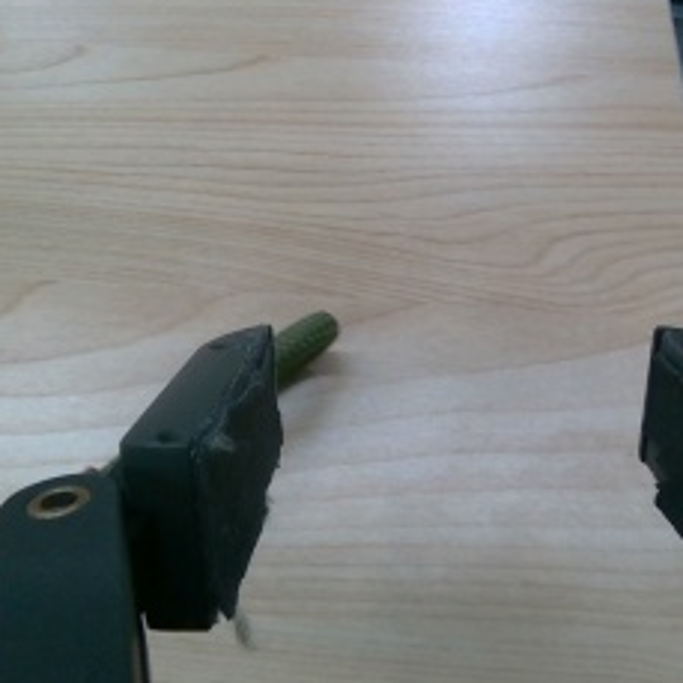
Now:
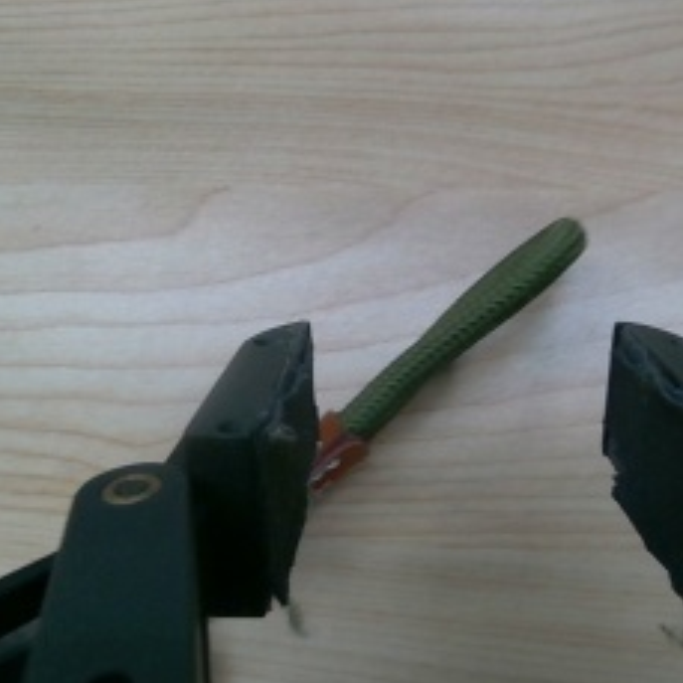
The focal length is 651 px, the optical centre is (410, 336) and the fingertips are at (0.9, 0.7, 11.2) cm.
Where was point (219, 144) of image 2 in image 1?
[53, 245]
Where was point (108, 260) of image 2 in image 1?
out of view
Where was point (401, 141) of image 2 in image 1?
[213, 252]
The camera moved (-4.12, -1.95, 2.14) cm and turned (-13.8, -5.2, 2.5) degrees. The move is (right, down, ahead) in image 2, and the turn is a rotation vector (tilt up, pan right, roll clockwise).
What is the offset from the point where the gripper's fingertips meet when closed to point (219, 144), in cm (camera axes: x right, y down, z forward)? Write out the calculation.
Same point in image 1: (53, 245)
Lens distortion: small
Without the rotation = (53, 245) rotated by (13.8, 5.2, -2.5) degrees = (101, 100)
Parallax in x = 101 - 219 = -118 px
Pixels from centre = 101 - 410 = -309 px
Depth = (focal length * move right - pixels from centre * move ahead) / parallax = (651 * (-4.12) - (-309) * 2.14) / (-118) = (-2682.12 - (-661.26)) / (-118) = -2020.86 / (-118) = 17.1 cm
Right of the camera = (x - centre x) * depth / focal length = (219 - 410) * 17.1 / 651 = -5.0 cm
Down from the camera = (y - centre y) * depth / focal length = (144 - 336) * 17.1 / 651 = -5.0 cm
Offset = (right, down, depth) - fingertips = (-5.0, -5.0, 17.1) - (0.9, 0.7, 11.2) = (-5.9, -5.7, 5.9) cm
Between the fingers? no
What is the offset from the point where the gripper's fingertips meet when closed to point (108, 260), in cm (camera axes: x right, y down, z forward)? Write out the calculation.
Same point in image 1: out of view, so can't triangulate
Depth: about 16.6 cm
Right of the camera = (x - centre x) * depth / focal length = (108 - 410) * 16.6 / 651 = -7.7 cm
Down from the camera = (y - centre y) * depth / focal length = (260 - 336) * 16.6 / 651 = -1.9 cm
Offset = (right, down, depth) - fingertips = (-7.7, -1.9, 16.6) - (0.9, 0.7, 11.2) = (-8.6, -2.6, 5.4) cm
Between the fingers? no
